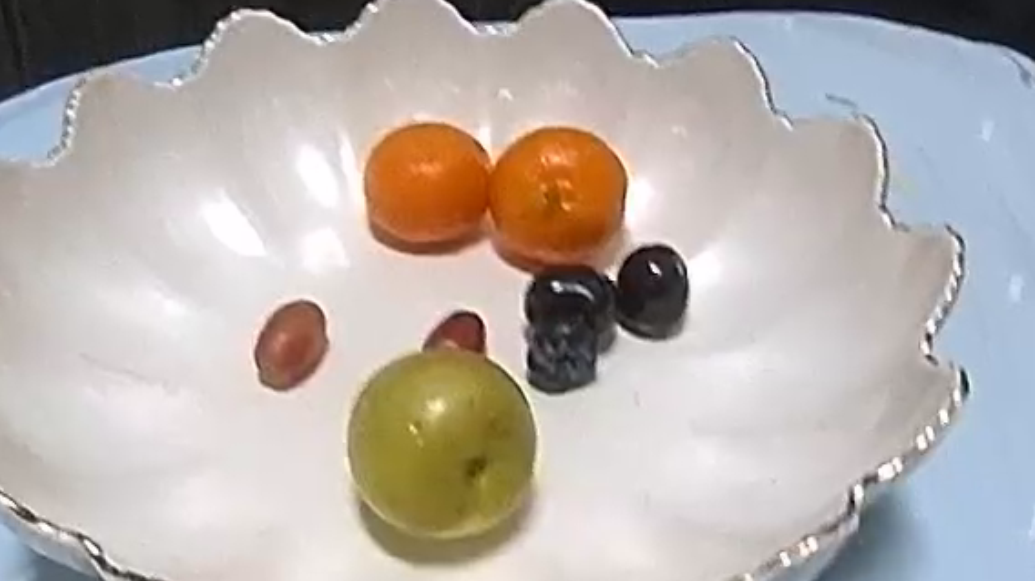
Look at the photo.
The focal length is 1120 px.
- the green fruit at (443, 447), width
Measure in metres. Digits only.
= 0.047
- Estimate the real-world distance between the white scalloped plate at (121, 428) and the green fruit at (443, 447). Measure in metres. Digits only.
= 0.104
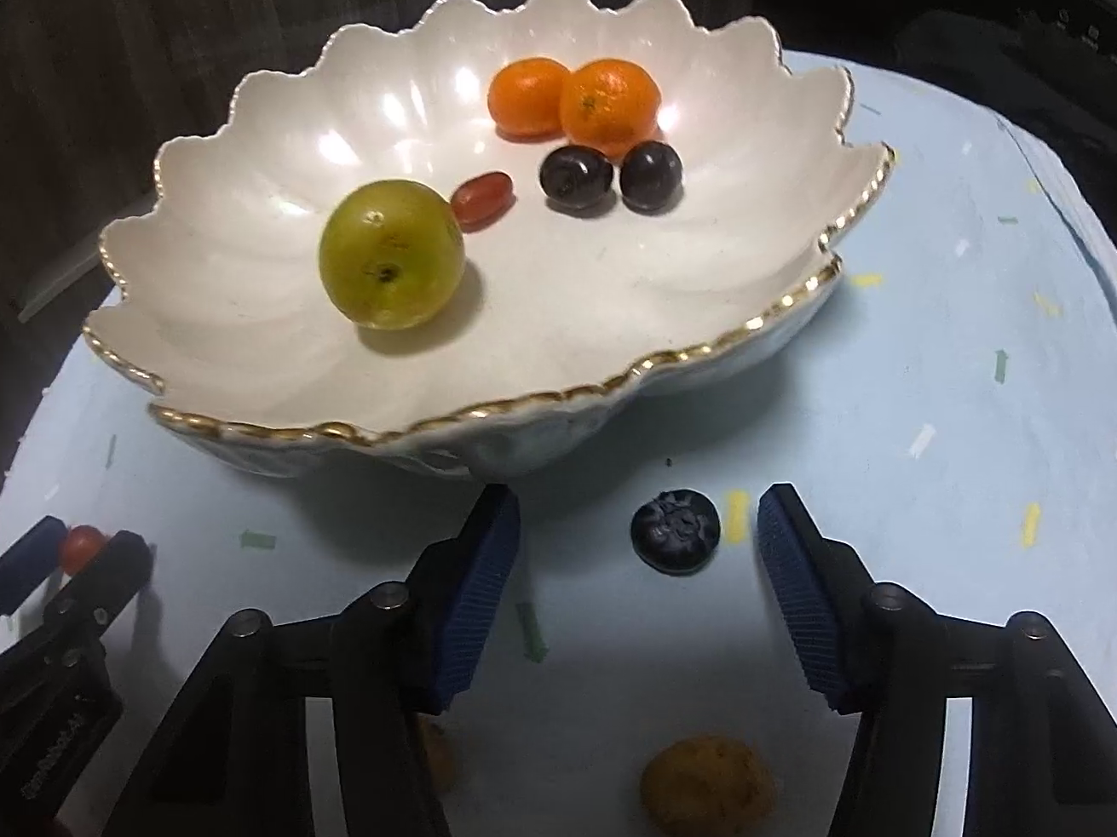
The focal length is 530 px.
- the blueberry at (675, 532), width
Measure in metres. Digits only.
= 0.022
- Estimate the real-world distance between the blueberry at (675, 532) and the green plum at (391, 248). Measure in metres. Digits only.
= 0.109
